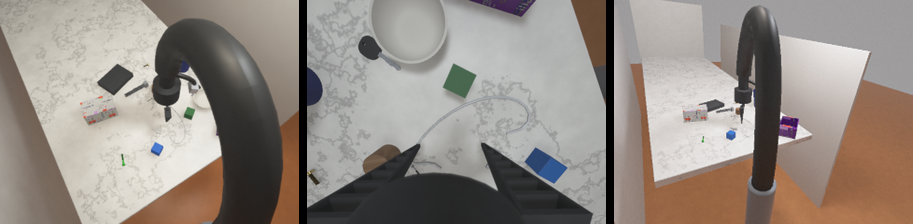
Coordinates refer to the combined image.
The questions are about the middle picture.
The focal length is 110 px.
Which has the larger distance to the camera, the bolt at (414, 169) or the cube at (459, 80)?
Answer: bolt
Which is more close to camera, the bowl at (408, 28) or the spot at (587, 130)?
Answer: bowl at (408, 28)
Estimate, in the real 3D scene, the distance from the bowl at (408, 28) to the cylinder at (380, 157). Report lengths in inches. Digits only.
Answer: 6.7
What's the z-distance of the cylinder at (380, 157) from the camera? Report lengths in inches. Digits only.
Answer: 5.5
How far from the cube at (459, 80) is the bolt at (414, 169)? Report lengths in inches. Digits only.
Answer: 6.2
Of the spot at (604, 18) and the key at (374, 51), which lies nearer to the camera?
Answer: key at (374, 51)
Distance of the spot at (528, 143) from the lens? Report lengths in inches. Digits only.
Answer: 6.7
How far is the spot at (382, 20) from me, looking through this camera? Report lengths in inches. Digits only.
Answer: 4.9
